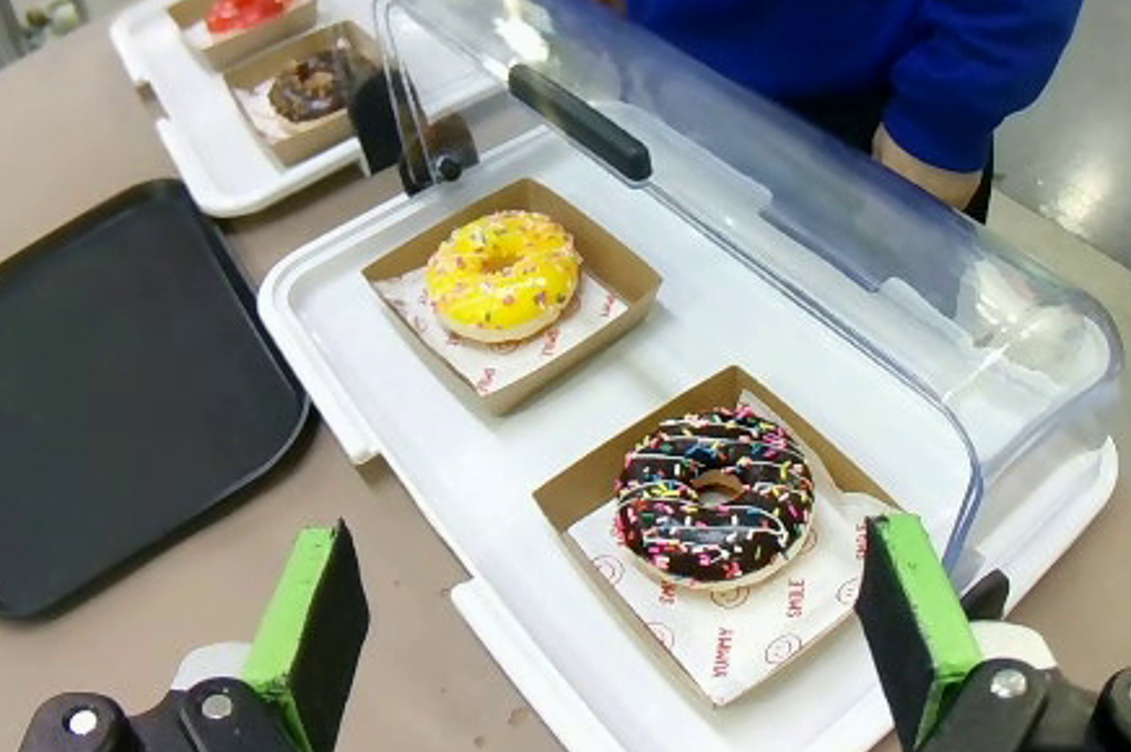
Trimming the picture strip by strip from its bottom, does the yellow donut located at (504, 276) survive longer than the white paper liner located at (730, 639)?

yes

Going from the top of the image toward the bottom, which do you get to later: the white paper liner or the yellow donut located at (504, 276)?

the white paper liner

For someone standing across from the camera and looking straight back at it, is the white paper liner to the left or right of the yellow donut located at (504, 276)?

left

Answer false or true: the yellow donut located at (504, 276) is to the right of the sprinkled chocolate donut located at (735, 538).

false

